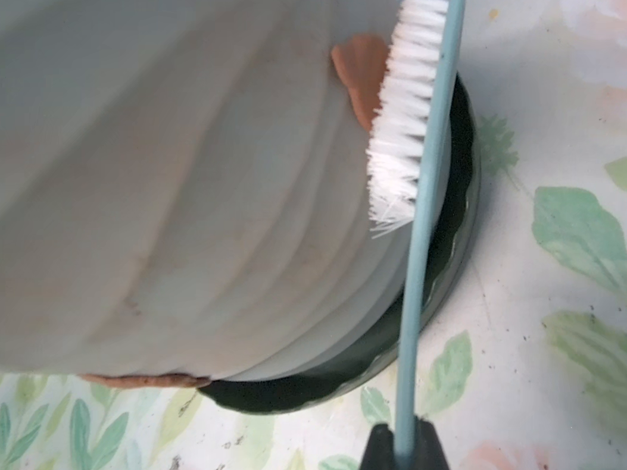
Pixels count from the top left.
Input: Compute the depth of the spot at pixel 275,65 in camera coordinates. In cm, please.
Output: 10.0 centimetres.
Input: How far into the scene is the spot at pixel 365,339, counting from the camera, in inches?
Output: 6.9 inches.
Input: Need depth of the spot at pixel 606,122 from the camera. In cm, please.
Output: 15.9 centimetres.
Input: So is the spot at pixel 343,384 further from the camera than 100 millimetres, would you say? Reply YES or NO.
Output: YES.
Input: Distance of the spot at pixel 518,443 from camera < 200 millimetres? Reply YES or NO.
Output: YES.
